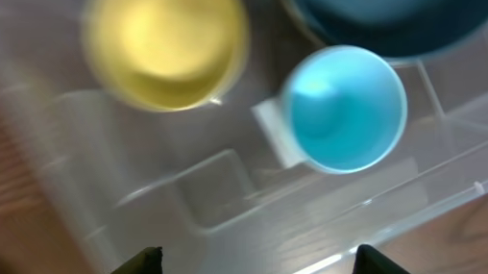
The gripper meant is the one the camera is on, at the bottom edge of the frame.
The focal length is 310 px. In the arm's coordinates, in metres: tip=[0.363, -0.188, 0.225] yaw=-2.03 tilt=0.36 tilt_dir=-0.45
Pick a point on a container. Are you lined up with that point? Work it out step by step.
Container: pixel (173, 181)
Spot straight below the gripper: (250, 163)
Gap right in the image ≈ -0.081 m
Gap up in the image ≈ -0.020 m
Image right, in the arm's axes = (cos(yaw), sin(yaw)) = (cos(-2.03), sin(-2.03)) = (-0.443, -0.896)
Image up, in the arm's axes = (-sin(yaw), cos(yaw)) = (0.896, -0.443)
Move = gap right × image right + gap up × image up = -0.081 × (-0.443, -0.896) + (-0.020) × (0.896, -0.443) = (0.018, 0.081) m
Target = tip + move = (0.363, -0.188) + (0.018, 0.081) = (0.381, -0.107) m
Length of the move = √(0.018² + 0.081²) = 0.083 m
Lined up (within 0.02 m)? 0.083 ≥ 0.02, so no
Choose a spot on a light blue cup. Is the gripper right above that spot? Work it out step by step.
Light blue cup: pixel (343, 89)
Spot straight below the gripper: (250, 163)
Gap right in the image ≈ 0.078 m
Gap up in the image ≈ 0.071 m
Image right, in the arm's axes = (cos(yaw), sin(yaw)) = (cos(-2.03), sin(-2.03)) = (-0.443, -0.896)
Image up, in the arm's axes = (-sin(yaw), cos(yaw)) = (0.896, -0.443)
Move = gap right × image right + gap up × image up = 0.078 × (-0.443, -0.896) + 0.071 × (0.896, -0.443) = (0.029, -0.101) m
Target = tip + move = (0.363, -0.188) + (0.029, -0.101) = (0.392, -0.289) m
Length of the move = √(0.029² + (-0.101)²) = 0.105 m
Lined up (within 0.02 m)? 0.105 ≥ 0.02, so no
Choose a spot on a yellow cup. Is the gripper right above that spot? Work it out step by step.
Yellow cup: pixel (166, 38)
Spot straight below the gripper: (250, 163)
Gap right in the image ≈ -0.078 m
Gap up in the image ≈ 0.118 m
Image right, in the arm's axes = (cos(yaw), sin(yaw)) = (cos(-2.03), sin(-2.03)) = (-0.443, -0.896)
Image up, in the arm's axes = (-sin(yaw), cos(yaw)) = (0.896, -0.443)
Move = gap right × image right + gap up × image up = -0.078 × (-0.443, -0.896) + 0.118 × (0.896, -0.443) = (0.140, 0.018) m
Target = tip + move = (0.363, -0.188) + (0.140, 0.018) = (0.503, -0.170) m
Length of the move = √(0.140² + 0.018²) = 0.141 m
Lined up (within 0.02 m)? 0.141 ≥ 0.02, so no
